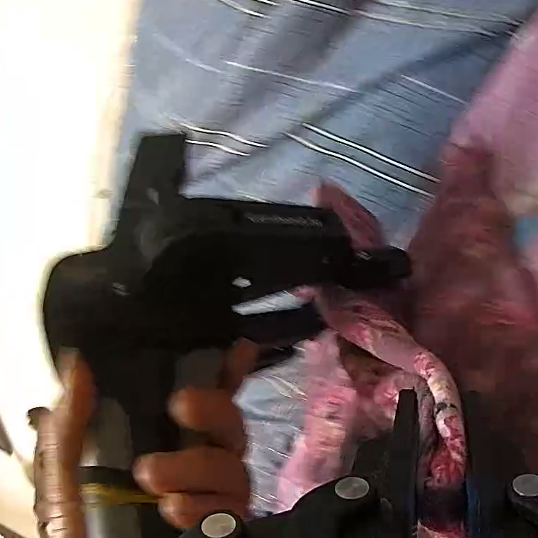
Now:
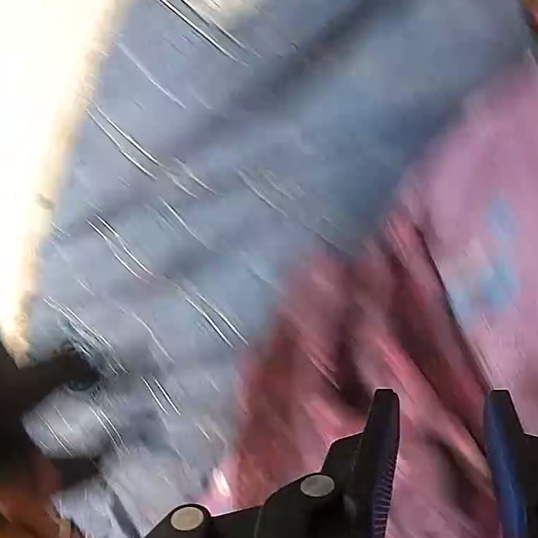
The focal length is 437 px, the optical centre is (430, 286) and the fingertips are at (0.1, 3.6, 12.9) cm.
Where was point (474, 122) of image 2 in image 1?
[519, 41]
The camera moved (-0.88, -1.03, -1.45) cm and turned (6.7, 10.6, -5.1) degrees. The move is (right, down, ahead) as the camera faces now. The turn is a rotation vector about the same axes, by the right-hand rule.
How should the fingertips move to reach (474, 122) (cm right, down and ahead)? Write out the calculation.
Same point in image 1: (519, 41)
Lens distortion: too large to triangulate
Depth by eye ≈ 31.0 cm
Right of the camera ≈ 3.3 cm
Down from the camera ≈ -12.3 cm
From the fingertips = (right, down, depth) - fingertips = (3.3, -12.3, 31.0) - (0.1, 3.6, 12.9) = (3.2, -15.9, 18.1) cm
Between the fingers? no
